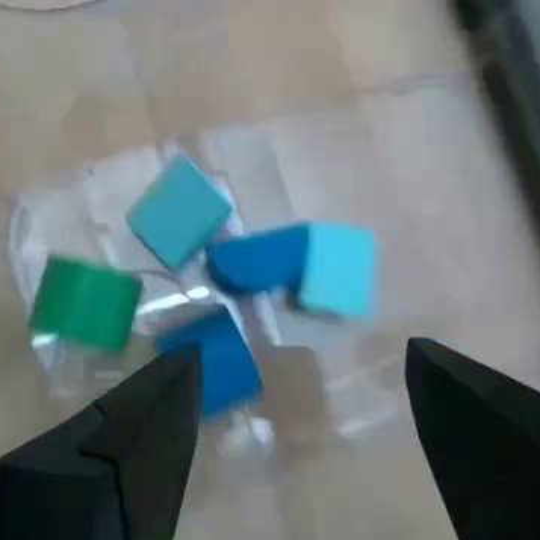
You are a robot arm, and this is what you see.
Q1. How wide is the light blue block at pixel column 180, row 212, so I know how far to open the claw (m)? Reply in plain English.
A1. In reality, the light blue block at pixel column 180, row 212 is 0.035m wide.

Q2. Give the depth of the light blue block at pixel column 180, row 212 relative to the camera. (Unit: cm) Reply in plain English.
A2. The estimated depth of the light blue block at pixel column 180, row 212 from the camera is 19.1cm.

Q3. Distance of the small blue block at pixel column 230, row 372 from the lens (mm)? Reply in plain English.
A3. The small blue block at pixel column 230, row 372 is at a depth of 185mm.

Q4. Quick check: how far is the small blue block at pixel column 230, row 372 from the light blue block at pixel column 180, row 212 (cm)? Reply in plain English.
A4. A string stretched from the small blue block at pixel column 230, row 372 to the light blue block at pixel column 180, row 212 would measure 6.5cm.

